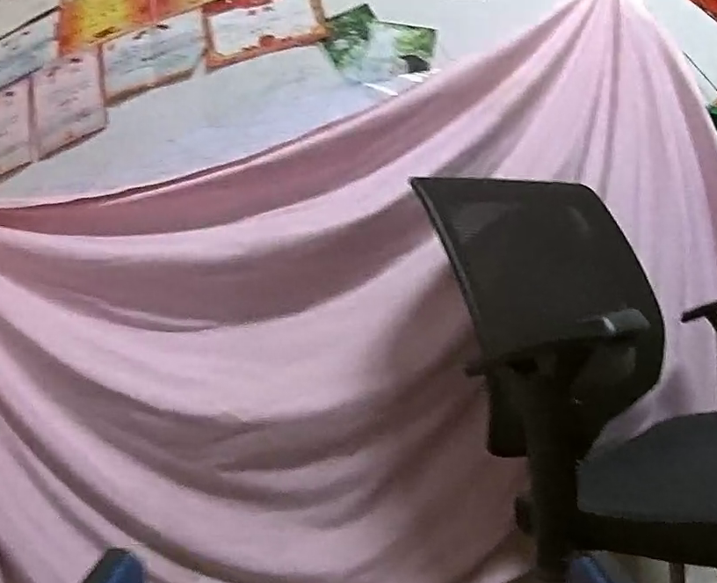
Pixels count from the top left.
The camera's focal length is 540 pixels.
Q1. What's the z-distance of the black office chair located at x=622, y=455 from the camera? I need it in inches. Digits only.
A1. 27.6

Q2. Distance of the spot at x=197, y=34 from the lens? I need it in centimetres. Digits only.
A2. 114.7

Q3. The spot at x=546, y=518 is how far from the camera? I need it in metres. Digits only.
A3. 0.546

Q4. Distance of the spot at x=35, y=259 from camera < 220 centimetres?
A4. yes

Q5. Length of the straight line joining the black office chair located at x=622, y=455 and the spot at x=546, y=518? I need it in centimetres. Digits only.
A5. 23.6

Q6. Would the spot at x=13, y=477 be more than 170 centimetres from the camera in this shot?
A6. no

